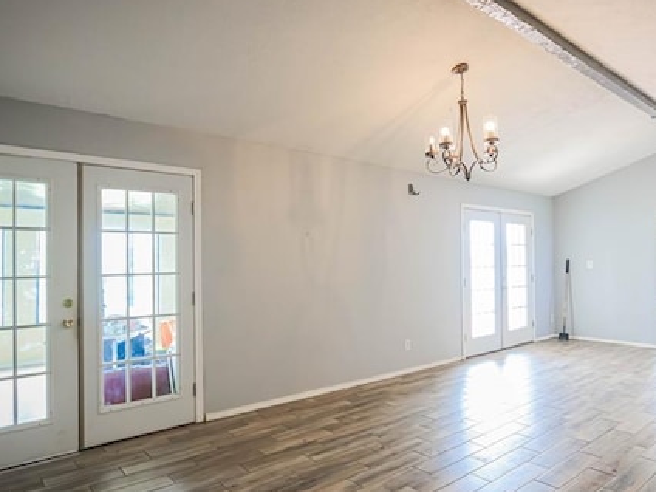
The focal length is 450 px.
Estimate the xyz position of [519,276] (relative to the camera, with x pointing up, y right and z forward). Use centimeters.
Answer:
(-47, 297, 671)

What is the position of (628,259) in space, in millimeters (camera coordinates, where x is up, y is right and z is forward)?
(-200, 4550, 6403)

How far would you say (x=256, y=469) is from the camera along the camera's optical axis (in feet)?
9.58

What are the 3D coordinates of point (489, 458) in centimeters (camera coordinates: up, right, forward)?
(-142, 108, 287)

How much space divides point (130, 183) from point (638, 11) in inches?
145

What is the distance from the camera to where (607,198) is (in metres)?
6.70

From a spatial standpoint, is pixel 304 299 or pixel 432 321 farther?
pixel 432 321

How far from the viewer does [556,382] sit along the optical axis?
4559mm

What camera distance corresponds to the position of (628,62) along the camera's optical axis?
3456 mm

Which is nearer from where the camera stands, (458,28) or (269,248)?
(458,28)

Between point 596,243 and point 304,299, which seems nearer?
point 304,299

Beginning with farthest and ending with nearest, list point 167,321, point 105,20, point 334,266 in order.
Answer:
point 334,266, point 167,321, point 105,20

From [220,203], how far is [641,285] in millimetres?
6054

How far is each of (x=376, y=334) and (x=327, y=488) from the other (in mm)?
2436

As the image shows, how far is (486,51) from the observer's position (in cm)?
334

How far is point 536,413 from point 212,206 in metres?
3.29

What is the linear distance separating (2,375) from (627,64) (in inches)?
202

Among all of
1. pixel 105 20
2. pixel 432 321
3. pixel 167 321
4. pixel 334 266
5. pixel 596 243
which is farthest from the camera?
pixel 596 243

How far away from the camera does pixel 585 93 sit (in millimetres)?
4192

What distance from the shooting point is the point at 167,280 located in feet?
12.5

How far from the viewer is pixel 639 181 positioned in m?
6.33

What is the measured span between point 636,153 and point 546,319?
112 inches

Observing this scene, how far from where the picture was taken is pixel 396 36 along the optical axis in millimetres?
3036
